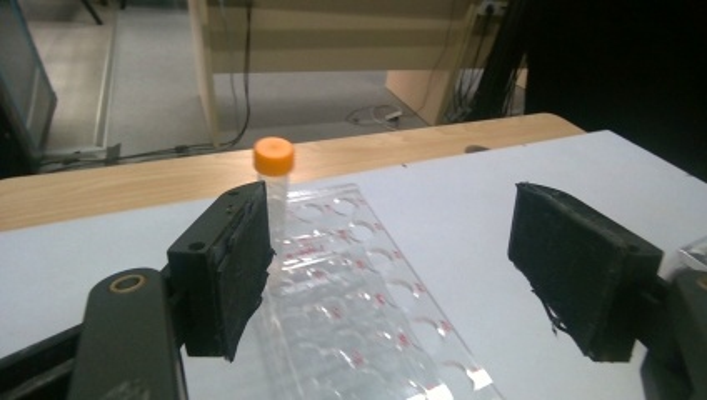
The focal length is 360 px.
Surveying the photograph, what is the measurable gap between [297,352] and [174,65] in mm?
2504

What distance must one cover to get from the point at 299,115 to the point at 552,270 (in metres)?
1.91

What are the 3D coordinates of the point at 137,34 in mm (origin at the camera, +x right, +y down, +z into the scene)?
(-1543, -1189, 2572)

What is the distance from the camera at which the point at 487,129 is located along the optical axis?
0.56 m

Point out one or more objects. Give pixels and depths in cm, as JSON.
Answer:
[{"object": "tube", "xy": [274, 170], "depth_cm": 18.2}]

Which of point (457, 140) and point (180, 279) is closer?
point (180, 279)

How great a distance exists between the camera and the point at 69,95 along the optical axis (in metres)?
1.77

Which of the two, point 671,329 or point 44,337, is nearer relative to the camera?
point 671,329

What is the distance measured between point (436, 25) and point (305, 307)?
168.8cm

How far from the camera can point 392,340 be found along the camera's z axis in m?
0.17

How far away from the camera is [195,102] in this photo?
74.72 inches

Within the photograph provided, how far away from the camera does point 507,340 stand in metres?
0.26

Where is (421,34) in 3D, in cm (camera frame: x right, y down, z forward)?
(30.0, -73.3, 159.3)

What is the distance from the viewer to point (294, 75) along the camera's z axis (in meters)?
2.32

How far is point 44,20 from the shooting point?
2.53 meters

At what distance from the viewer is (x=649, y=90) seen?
102.8cm

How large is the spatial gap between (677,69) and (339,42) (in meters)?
1.10

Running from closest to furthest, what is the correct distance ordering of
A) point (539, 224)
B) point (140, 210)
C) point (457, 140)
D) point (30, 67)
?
point (539, 224) < point (140, 210) < point (457, 140) < point (30, 67)
